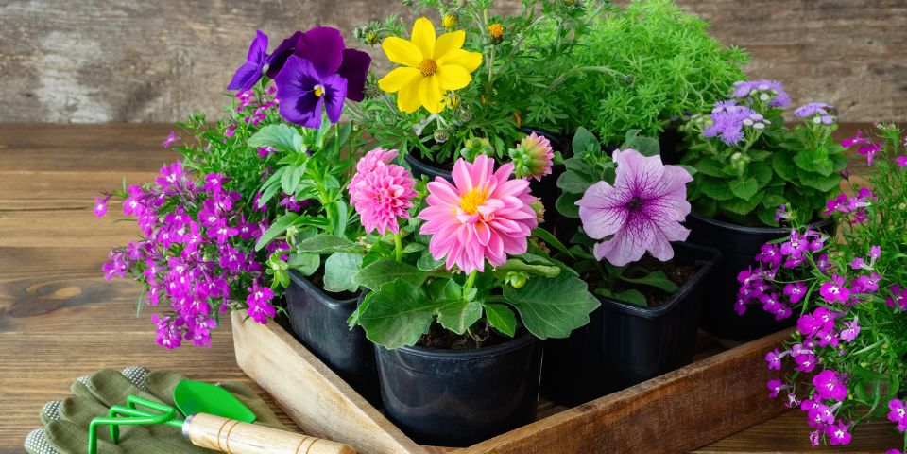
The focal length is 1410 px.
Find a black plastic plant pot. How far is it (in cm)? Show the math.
Pixel: (628, 340)
Edges: (547, 396), (719, 258)
Span in pixels = √((719 − 547)² + (396 − 258)²) = 221 px
Real span ≈ 15.9 cm
Distance from the camera = focal length × real span ÷ span in pixels = 1410 × 15.9 ÷ 221 = 101.4 cm
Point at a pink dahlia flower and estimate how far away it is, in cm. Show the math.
Pixel: (478, 215)
Edges: (429, 249), (527, 181)
Span in pixels = √((527 − 429)² + (249 − 181)²) = 119 px
Real span ≈ 7.4 cm
Distance from the camera = focal length × real span ÷ span in pixels = 1410 × 7.4 ÷ 119 = 87.7 cm
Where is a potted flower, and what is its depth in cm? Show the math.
Pixel: (313, 191)
Edges: (296, 32), (364, 395)
Span in pixels = √((364 − 296)² + (395 − 32)²) = 369 px
Real span ≈ 26.8 cm
Distance from the camera = focal length × real span ÷ span in pixels = 1410 × 26.8 ÷ 369 = 102.4 cm
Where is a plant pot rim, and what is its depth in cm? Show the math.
Pixel: (468, 354)
Edges: (379, 348), (534, 340)
Span in pixels = √((534 − 379)² + (348 − 340)²) = 155 px
Real span ≈ 10.2 cm
Distance from the camera = focal length × real span ÷ span in pixels = 1410 × 10.2 ÷ 155 = 92.8 cm
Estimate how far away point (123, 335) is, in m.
1.21
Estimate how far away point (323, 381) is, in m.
1.02
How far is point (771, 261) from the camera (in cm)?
106.4
